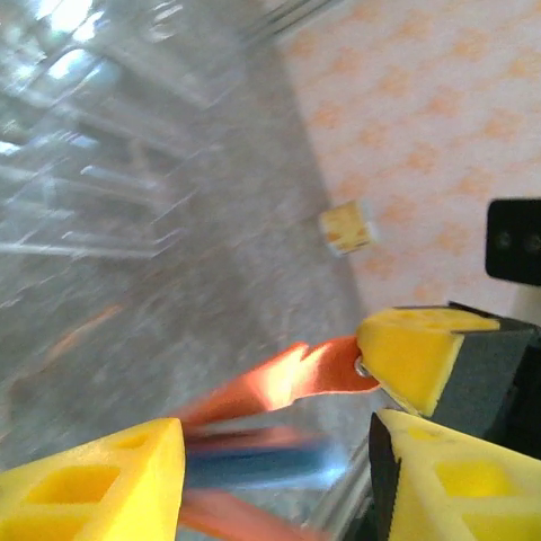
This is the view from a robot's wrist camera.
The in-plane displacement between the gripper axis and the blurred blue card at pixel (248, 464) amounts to 0.8 cm to the left and 1.8 cm down.
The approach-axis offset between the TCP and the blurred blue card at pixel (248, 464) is 0.8 cm.
